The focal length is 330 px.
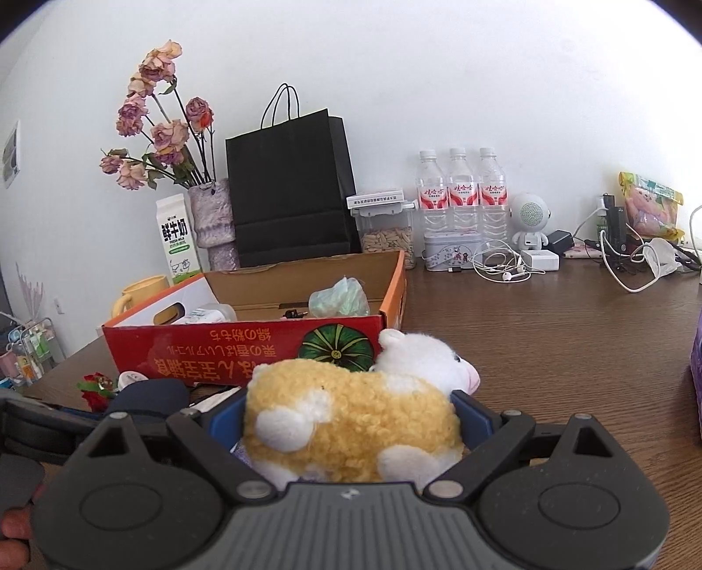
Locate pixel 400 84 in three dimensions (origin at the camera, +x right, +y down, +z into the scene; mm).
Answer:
(104, -494, 560)

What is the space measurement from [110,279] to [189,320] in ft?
3.17

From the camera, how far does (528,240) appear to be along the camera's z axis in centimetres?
57.8

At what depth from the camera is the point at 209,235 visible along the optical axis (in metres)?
0.67

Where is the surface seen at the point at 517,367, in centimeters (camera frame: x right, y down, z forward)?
(14.6, 4.5, 26.0)

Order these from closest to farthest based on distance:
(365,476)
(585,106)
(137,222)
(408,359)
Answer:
(365,476) → (408,359) → (585,106) → (137,222)

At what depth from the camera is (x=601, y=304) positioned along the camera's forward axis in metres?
0.34

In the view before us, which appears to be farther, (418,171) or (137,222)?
(137,222)

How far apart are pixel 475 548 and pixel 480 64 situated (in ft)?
2.55

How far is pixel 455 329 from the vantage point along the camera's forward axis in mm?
348

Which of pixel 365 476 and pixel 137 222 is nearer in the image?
pixel 365 476

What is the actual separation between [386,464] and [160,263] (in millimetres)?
1025

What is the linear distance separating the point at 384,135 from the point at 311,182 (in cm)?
19.6

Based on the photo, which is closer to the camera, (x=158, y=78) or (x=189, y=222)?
(x=158, y=78)

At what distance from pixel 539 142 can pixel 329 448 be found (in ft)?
2.36

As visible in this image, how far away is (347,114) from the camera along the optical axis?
2.008 feet

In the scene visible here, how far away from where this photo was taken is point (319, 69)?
0.58m

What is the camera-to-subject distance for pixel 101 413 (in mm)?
232

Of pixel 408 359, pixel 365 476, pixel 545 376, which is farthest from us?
pixel 545 376

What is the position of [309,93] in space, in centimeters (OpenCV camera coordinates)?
(-9.6, -50.5, 60.9)

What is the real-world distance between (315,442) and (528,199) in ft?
2.05

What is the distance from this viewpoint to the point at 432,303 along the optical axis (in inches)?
16.85

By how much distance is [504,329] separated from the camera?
13.01 inches
